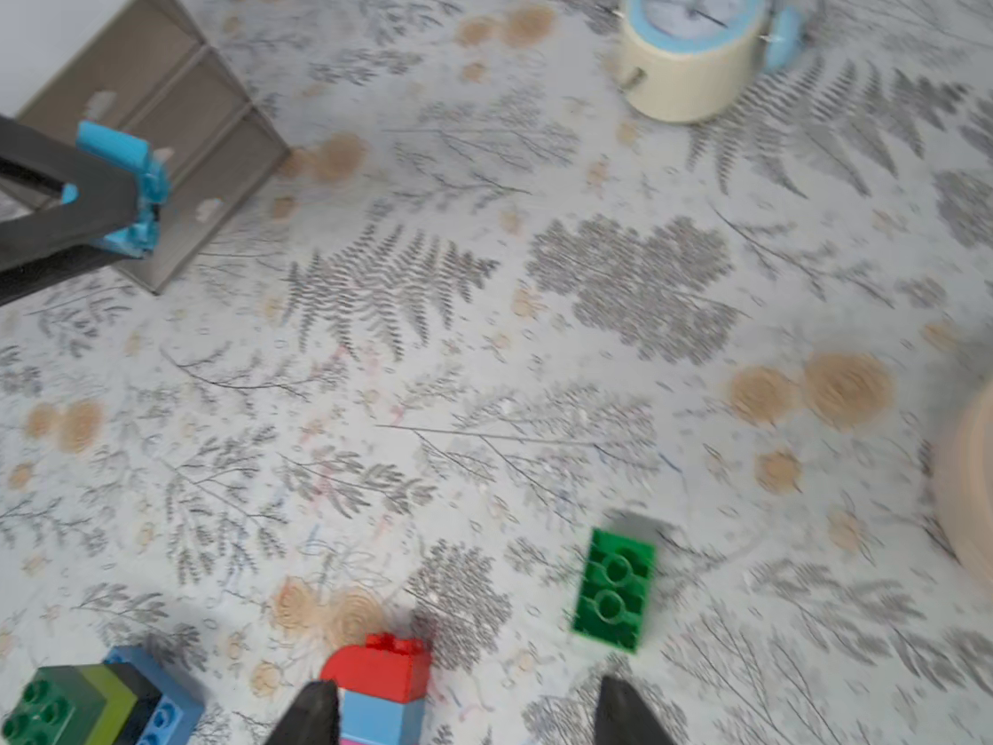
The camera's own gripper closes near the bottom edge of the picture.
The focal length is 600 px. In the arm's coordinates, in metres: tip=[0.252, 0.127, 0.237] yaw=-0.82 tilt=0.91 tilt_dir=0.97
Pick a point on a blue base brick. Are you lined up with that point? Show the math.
Blue base brick: at (174, 722)
Where the gripper would land if lowered straight down: (588, 678)
Offset right in the picture ≈ -0.221 m
Offset up in the picture ≈ -0.024 m
Picture right, in the arm's axes = (cos(yaw), sin(yaw)) = (cos(-0.82), sin(-0.82)) = (0.682, -0.731)
Picture up, in the arm's axes = (-sin(yaw), cos(yaw)) = (0.731, 0.682)
Move = offset right × picture right + offset up × picture up = -0.221 × (0.682, -0.731) + (-0.024) × (0.731, 0.682) = (-0.168, 0.145) m
New position = tip + move = (0.252, 0.127) + (-0.168, 0.145) = (0.084, 0.272) m
Distance to move = √((-0.168)² + 0.145²) = 0.222 m
Lined up (within 0.02 m)? 0.222 ≥ 0.02, so no
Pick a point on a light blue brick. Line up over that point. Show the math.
Light blue brick: at (381, 722)
Where the gripper would land if lowered straight down: (588, 678)
Offset right in the picture ≈ -0.095 m
Offset up in the picture ≈ -0.018 m
Picture right, in the arm's axes = (cos(yaw), sin(yaw)) = (cos(-0.82), sin(-0.82)) = (0.682, -0.731)
Picture up, in the arm's axes = (-sin(yaw), cos(yaw)) = (0.731, 0.682)
Move = offset right × picture right + offset up × picture up = -0.095 × (0.682, -0.731) + (-0.018) × (0.731, 0.682) = (-0.078, 0.057) m
New position = tip + move = (0.252, 0.127) + (-0.078, 0.057) = (0.174, 0.184) m
Distance to move = √((-0.078)² + 0.057²) = 0.097 m
Lined up to begin with (within 0.02 m)? 0.097 ≥ 0.02, so no
